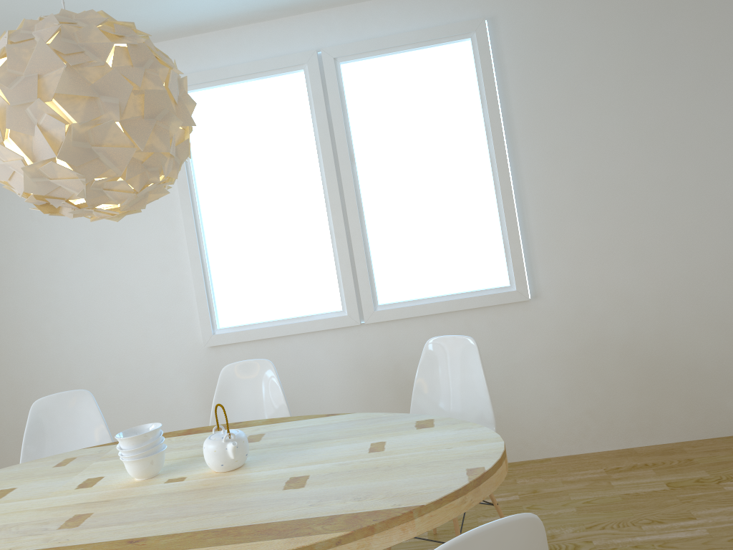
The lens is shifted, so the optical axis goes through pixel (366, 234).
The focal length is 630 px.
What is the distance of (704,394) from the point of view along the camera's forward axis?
3466mm

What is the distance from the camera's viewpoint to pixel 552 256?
3526mm

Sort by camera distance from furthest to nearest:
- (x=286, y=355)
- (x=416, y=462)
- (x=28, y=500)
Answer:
(x=286, y=355), (x=28, y=500), (x=416, y=462)

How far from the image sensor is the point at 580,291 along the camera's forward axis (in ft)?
11.5

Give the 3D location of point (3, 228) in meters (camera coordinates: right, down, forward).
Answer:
(-2.20, -0.04, 3.84)

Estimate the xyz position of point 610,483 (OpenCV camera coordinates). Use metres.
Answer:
(1.20, 1.22, 3.13)

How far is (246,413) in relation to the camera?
2.98 metres

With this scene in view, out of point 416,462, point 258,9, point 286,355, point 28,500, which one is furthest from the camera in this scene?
point 286,355

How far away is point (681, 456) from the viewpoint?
10.8 feet

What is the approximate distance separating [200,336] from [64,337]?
0.85 metres

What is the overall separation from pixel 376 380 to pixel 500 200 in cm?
124

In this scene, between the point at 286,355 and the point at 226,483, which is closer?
the point at 226,483

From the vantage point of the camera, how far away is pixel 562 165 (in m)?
3.51

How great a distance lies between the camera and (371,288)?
360 cm

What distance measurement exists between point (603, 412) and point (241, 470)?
7.48ft

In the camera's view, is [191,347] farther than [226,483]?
Yes

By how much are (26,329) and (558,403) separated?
3.17 m

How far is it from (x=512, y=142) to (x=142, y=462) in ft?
8.11

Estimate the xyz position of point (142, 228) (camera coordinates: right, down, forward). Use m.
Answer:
(-1.33, -0.04, 3.75)

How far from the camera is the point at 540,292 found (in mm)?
3538

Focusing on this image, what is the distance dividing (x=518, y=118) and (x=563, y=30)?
536 millimetres

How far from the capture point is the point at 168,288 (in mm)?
3745

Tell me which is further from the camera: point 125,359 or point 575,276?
point 125,359
